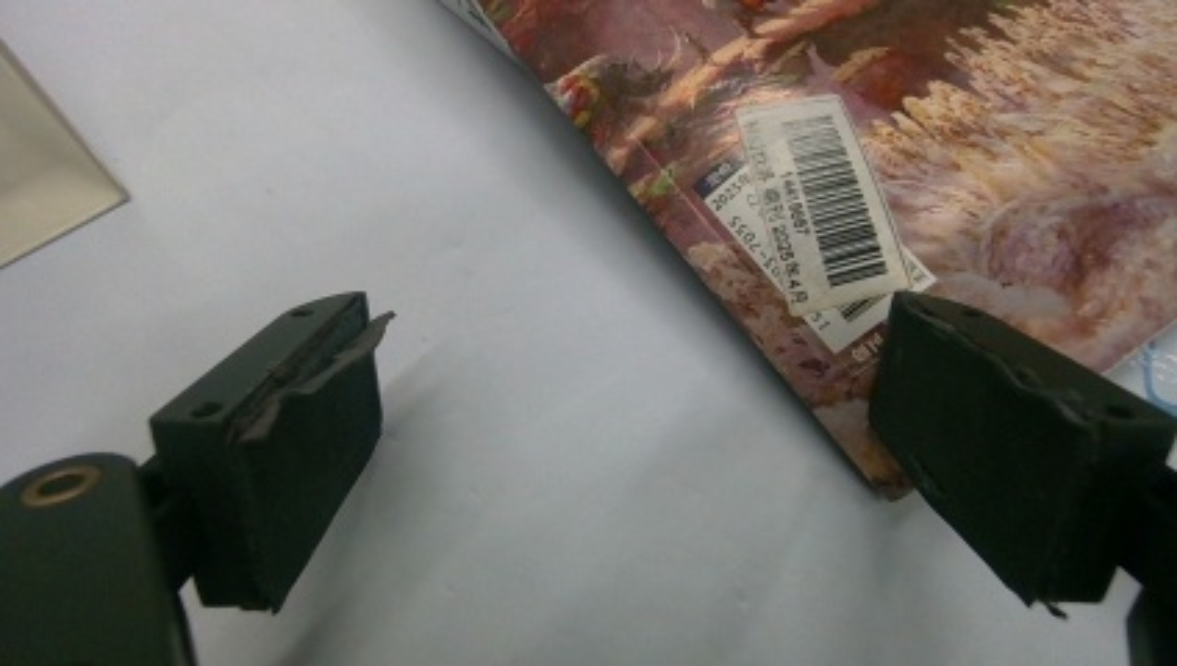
Determine whether the barcode sticker near (x=831, y=203) is narrower than 2 in. Reply YES or NO. YES
Range to the barcode sticker near (x=831, y=203) (inches)? 4.7 in
